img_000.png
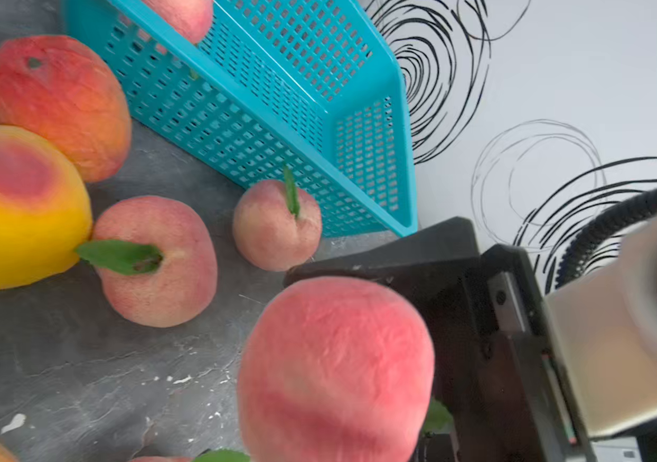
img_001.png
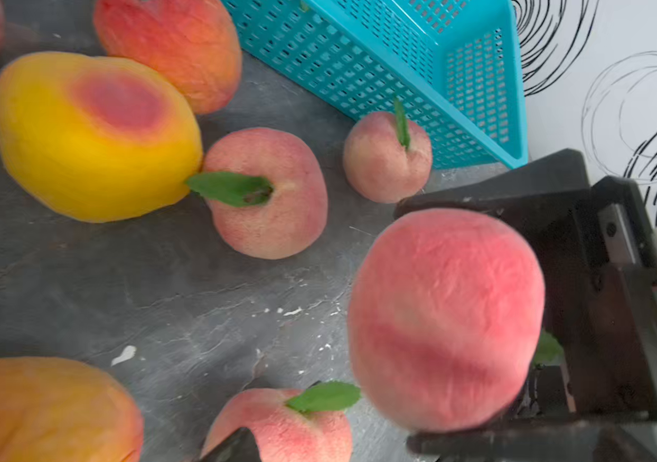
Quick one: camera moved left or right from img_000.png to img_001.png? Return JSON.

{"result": "left"}

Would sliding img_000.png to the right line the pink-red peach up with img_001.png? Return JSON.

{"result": "yes"}

